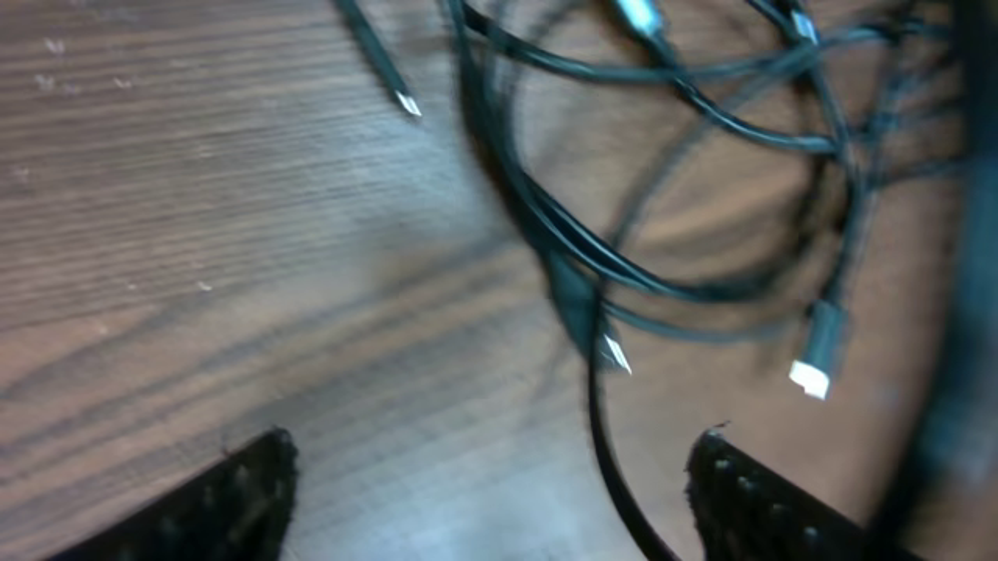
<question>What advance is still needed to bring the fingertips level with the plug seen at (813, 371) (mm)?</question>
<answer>83</answer>
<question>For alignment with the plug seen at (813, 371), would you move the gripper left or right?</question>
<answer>right</answer>
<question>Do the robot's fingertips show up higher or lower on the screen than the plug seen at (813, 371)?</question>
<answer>lower</answer>
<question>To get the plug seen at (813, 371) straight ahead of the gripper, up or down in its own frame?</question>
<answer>down</answer>
